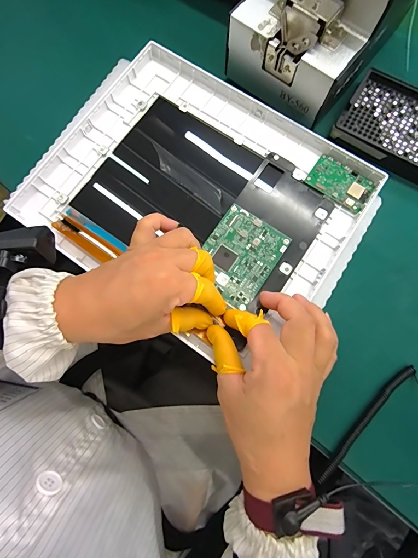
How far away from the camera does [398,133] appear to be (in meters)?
0.341

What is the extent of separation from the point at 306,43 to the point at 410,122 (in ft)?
0.512

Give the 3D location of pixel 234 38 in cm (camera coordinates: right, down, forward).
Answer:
(2.7, -25.5, 31.8)

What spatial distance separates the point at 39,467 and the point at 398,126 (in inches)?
18.74

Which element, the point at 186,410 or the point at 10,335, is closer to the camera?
the point at 10,335

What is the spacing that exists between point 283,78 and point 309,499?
0.369 m

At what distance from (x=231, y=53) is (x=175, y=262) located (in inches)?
10.25

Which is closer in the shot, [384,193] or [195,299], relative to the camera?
[195,299]

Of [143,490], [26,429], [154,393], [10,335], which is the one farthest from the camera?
[154,393]

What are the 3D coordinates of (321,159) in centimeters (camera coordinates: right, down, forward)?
(12.0, -12.9, 33.1)

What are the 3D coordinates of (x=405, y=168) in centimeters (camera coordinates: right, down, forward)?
(21.0, -11.9, 33.4)

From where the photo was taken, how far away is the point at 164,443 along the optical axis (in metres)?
0.426

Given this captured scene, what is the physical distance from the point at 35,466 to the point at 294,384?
0.210 meters

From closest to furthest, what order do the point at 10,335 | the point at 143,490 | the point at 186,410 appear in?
the point at 10,335 → the point at 143,490 → the point at 186,410

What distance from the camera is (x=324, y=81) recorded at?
0.936ft

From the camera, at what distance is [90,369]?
0.461 meters

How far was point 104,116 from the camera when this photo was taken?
0.347 metres

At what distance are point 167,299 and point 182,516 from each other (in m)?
0.356

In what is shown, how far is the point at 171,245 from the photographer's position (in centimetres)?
25.6

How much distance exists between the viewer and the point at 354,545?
0.568 meters

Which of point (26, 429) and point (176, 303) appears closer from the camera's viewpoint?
point (176, 303)

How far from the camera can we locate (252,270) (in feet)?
0.996

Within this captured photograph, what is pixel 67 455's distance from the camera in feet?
0.912
